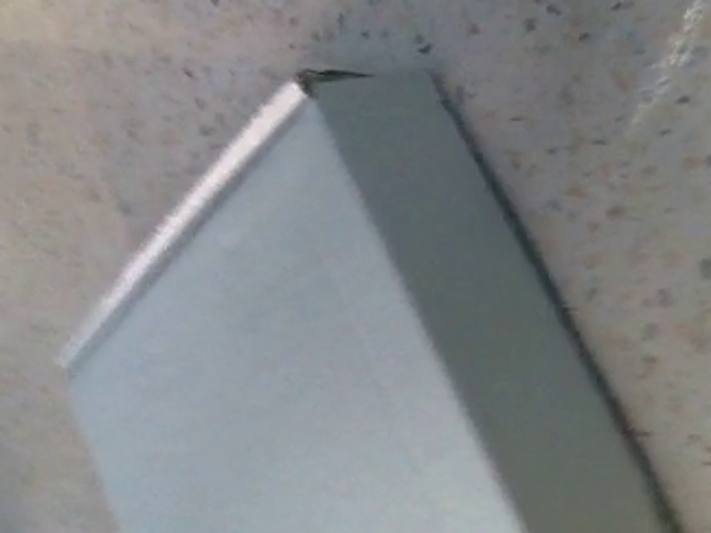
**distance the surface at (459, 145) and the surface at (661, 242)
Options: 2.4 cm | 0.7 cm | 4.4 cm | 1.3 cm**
4.4 cm

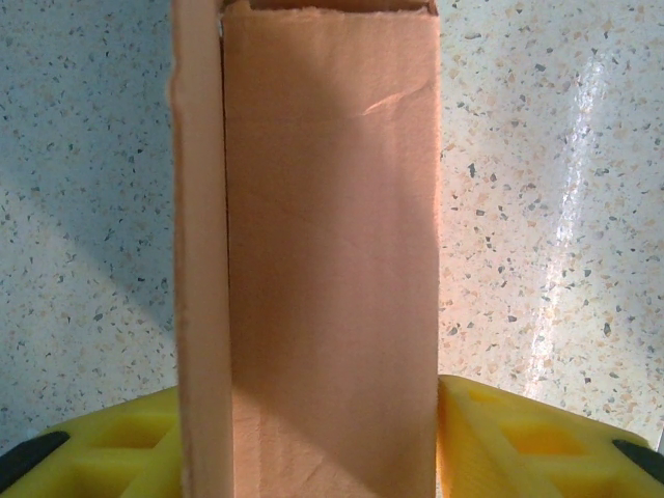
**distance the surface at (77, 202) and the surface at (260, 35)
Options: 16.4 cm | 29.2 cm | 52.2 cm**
16.4 cm

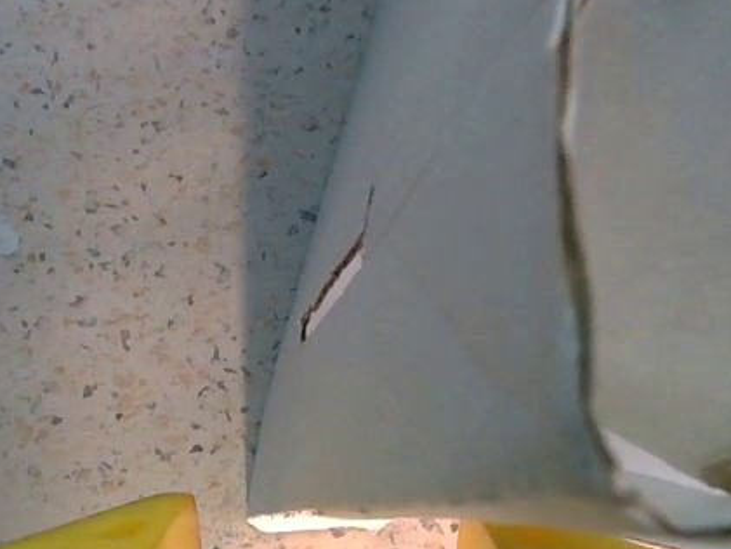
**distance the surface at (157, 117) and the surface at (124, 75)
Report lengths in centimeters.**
1.5 cm

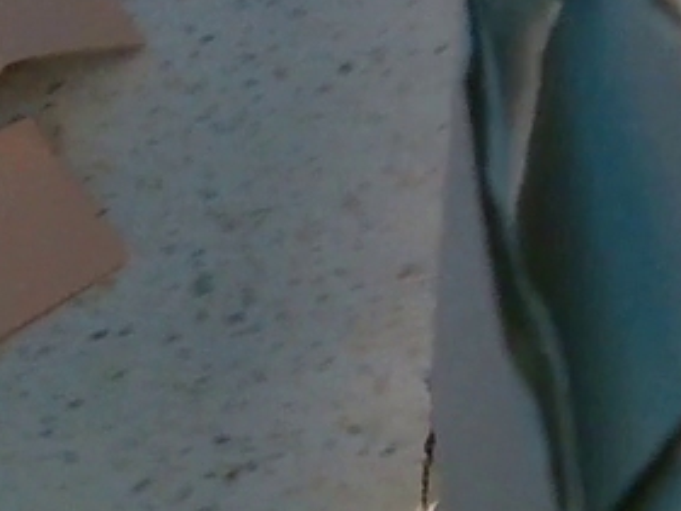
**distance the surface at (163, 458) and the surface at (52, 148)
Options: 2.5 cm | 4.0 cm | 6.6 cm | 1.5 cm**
6.6 cm

